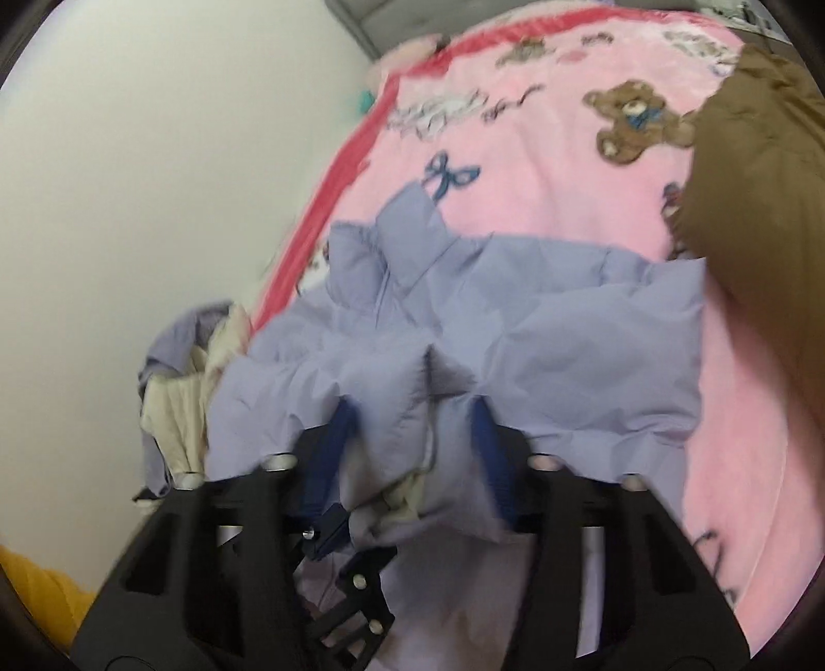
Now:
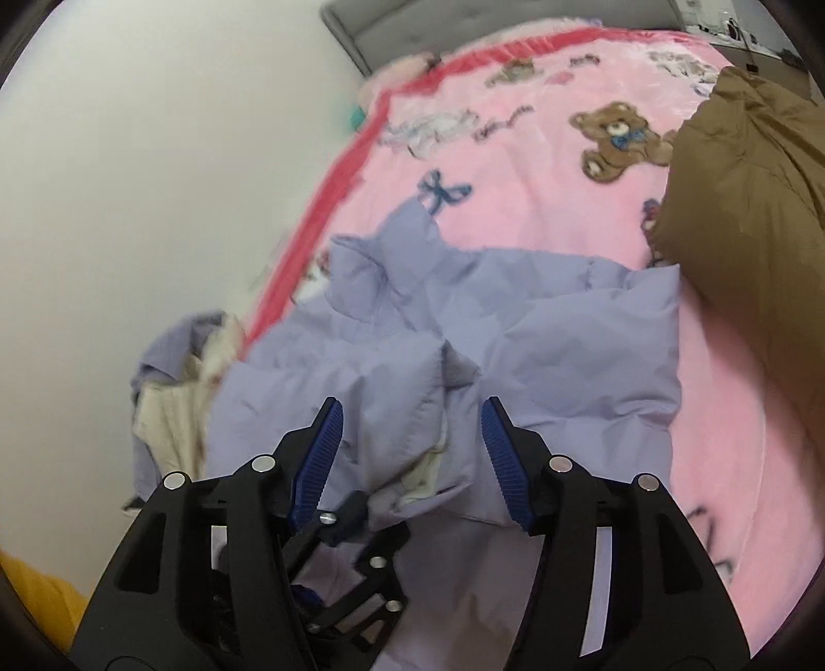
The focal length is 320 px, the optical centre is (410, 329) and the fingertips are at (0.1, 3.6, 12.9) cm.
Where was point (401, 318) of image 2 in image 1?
[402, 311]
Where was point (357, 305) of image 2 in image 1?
[356, 297]
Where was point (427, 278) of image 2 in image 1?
[429, 268]
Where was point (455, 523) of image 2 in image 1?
[445, 540]
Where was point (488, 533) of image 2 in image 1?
[479, 551]
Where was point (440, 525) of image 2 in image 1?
[429, 541]
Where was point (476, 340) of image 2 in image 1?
[478, 339]
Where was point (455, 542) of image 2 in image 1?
[443, 560]
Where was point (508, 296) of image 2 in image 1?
[515, 288]
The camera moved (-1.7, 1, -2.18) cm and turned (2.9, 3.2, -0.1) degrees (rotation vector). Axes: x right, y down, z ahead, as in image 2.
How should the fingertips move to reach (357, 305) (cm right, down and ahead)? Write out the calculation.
In image 1: (356, 297)
Lens distortion: small
Corrected for the turn = (356, 297) rotated by (-2.9, -3.2, 0.1) degrees = (338, 313)
Parallax in x = 338 - 357 = -19 px
Pixels from centre = 338 - 410 = -72 px
Depth = (focal length × move right - pixels from centre × move ahead) / parallax = (320 × (-1.7) - (-72) × (-2.18)) / (-19) = (-544 - 156.96) / (-19) = -700.96 / (-19) = 36.9 cm
Right of the camera ≈ -6.2 cm
Down from the camera ≈ -2.9 cm
From the fingertips = (right, down, depth) - fingertips = (-6.2, -2.9, 36.9) - (0.1, 3.6, 12.9) = (-6.3, -6.5, 24.0) cm
Is that point where the fingertips would close? no
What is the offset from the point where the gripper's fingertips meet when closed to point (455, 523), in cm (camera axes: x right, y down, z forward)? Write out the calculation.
In image 1: (445, 540)
Lens distortion: too large to triangulate
Estimated depth ≈ 20.6 cm
Right of the camera ≈ 3.4 cm
Down from the camera ≈ 14.5 cm
From the fingertips = (right, down, depth) - fingertips = (3.4, 14.5, 20.6) - (0.1, 3.6, 12.9) = (3.3, 10.9, 7.7) cm
Is that point where the fingertips would close? no
